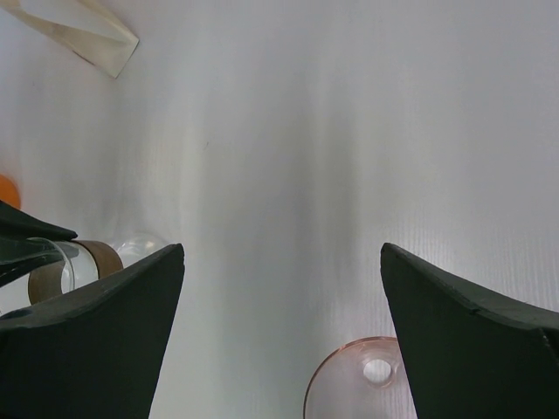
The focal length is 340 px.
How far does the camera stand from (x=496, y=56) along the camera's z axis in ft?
1.049

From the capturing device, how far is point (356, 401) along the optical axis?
32.1cm

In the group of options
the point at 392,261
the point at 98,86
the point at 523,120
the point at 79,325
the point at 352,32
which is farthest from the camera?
the point at 98,86

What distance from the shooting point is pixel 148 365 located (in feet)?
0.363

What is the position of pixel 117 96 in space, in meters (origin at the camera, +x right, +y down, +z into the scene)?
(-0.199, -0.139, 0.406)

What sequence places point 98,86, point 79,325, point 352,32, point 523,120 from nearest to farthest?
1. point 79,325
2. point 523,120
3. point 352,32
4. point 98,86

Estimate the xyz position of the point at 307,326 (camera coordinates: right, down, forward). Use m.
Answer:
(0.024, 0.113, 0.337)

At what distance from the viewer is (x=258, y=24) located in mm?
376

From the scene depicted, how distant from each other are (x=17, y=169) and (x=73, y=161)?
85 millimetres

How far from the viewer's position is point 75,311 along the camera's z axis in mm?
76

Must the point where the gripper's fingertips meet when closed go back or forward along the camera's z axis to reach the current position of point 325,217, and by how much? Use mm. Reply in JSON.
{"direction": "forward", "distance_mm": 192}

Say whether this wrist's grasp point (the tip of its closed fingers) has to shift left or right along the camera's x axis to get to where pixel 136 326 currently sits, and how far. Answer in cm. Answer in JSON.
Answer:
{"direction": "left", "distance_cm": 4.3}

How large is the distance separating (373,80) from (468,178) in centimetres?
13.3

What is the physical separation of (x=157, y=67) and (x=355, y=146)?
25.0 cm

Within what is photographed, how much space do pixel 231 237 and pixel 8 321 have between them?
0.963 feet

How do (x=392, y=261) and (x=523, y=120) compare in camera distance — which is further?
(x=523, y=120)

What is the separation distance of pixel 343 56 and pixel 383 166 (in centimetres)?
12.3

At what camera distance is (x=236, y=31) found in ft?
1.249

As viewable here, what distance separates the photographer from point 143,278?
10.7 cm

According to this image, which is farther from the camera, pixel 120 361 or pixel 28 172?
pixel 28 172

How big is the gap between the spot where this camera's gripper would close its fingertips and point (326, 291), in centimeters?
20.1

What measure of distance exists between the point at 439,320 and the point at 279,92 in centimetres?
31.6

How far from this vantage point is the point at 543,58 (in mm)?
311

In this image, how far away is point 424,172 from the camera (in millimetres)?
325

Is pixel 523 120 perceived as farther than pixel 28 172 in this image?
No

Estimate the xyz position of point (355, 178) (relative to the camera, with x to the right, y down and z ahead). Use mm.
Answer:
(72, -33, 338)

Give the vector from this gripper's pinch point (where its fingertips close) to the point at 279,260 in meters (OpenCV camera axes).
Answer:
(-0.003, 0.033, 0.199)
